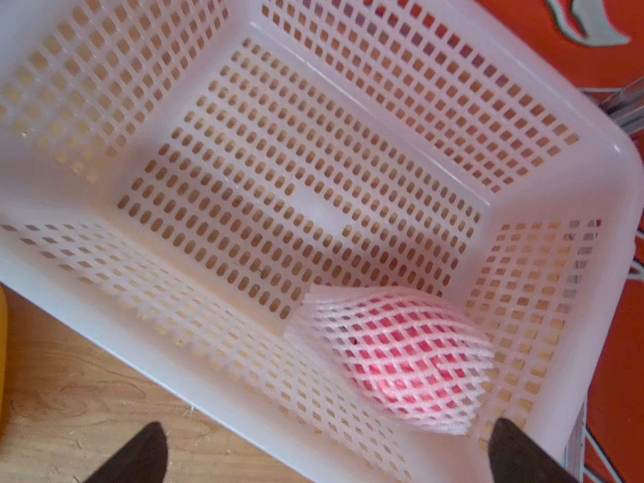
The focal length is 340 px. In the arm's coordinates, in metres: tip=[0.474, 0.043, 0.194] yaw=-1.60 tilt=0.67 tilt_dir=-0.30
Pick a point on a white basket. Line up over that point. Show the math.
White basket: pixel (193, 133)
Spot straight below the gripper: (292, 370)
Gap right in the picture ≈ -0.077 m
Gap up in the picture ≈ 0.161 m
Picture right, in the arm's axes = (cos(yaw), sin(yaw)) = (cos(-1.60), sin(-1.60)) = (-0.029, -1.000)
Picture up, in the arm's axes = (-sin(yaw), cos(yaw)) = (1.000, -0.029)
Move = gap right · picture right + gap up · picture up = -0.077 · (-0.029, -1.000) + 0.161 · (1.000, -0.029) = (0.163, 0.072) m
Goal = tip + move = (0.474, 0.043) + (0.163, 0.072) = (0.637, 0.115) m
Length of the move = √(0.163² + 0.072²) = 0.178 m
Lined up before moving (within 0.02 m)? 0.178 ≥ 0.02, so no
